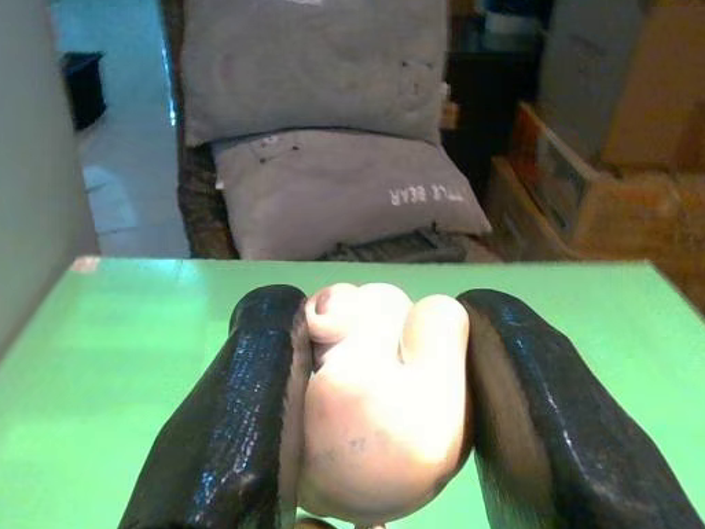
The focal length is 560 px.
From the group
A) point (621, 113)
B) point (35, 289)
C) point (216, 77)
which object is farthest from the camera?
point (621, 113)

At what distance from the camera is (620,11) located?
0.927 meters

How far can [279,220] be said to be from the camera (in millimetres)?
775

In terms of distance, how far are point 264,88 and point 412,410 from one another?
765mm

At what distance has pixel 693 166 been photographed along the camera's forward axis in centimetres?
101.4

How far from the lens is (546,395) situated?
0.067m

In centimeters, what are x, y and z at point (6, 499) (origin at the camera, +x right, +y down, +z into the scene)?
(-21.0, 14.2, 33.8)

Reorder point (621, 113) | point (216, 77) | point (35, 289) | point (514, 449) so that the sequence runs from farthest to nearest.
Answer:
1. point (621, 113)
2. point (216, 77)
3. point (35, 289)
4. point (514, 449)

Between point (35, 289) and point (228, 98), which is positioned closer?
point (35, 289)

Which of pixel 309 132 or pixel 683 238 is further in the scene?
pixel 683 238

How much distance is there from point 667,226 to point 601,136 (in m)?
0.207

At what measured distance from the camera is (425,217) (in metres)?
0.842

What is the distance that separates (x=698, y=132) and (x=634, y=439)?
1.106 m

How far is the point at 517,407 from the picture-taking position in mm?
69

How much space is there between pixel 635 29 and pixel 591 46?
0.400 feet

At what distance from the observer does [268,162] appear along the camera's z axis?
0.805m

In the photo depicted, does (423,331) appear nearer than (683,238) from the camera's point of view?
Yes

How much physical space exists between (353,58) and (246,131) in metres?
0.189

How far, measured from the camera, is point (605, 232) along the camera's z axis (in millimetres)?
1018

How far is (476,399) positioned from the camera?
8.2 centimetres

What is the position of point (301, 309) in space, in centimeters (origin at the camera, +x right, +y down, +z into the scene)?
(-0.8, 0.7, 9.2)

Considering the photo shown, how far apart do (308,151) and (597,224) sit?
54.6 centimetres

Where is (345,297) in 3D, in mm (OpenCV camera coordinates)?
(-1, 6, 95)
